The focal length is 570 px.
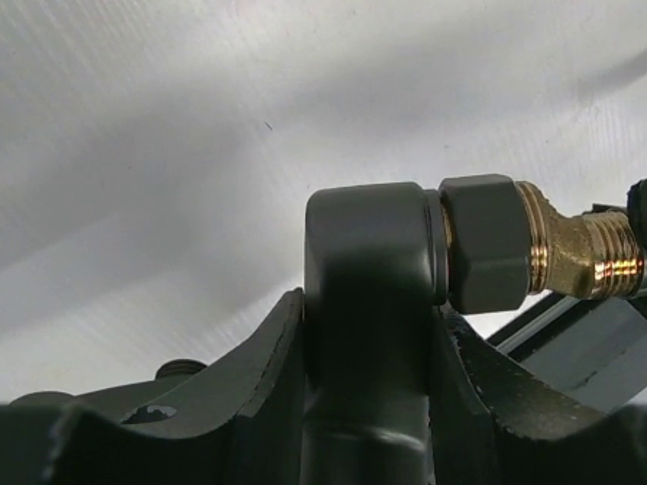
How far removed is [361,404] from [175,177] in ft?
0.427

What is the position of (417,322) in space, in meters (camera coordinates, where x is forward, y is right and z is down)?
(0.122, 0.020, 0.017)

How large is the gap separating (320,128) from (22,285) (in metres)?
0.128

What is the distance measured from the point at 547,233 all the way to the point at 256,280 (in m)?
0.163

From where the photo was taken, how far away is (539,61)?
0.258 metres

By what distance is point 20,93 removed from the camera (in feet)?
0.626

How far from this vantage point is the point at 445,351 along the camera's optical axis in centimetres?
10.9

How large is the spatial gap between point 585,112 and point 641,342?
213 mm

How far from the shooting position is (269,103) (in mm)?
222

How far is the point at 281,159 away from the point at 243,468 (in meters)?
0.173

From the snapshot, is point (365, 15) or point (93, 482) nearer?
point (93, 482)

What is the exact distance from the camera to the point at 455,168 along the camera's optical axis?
0.270 metres

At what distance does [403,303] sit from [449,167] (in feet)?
0.533

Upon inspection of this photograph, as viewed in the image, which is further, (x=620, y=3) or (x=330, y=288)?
(x=620, y=3)

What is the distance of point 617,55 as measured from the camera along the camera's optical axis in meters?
0.274

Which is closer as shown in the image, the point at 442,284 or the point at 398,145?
the point at 442,284

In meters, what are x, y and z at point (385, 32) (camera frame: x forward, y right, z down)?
(0.225, 0.025, -0.084)

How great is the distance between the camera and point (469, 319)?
1.063ft

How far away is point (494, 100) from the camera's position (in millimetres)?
260

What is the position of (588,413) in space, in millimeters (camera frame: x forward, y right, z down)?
(73, 36, 23)

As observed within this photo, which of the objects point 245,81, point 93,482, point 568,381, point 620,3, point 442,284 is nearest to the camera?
point 93,482

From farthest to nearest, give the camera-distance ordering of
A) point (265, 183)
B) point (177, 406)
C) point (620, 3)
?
point (620, 3) → point (265, 183) → point (177, 406)

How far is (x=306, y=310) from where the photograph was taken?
0.132 m
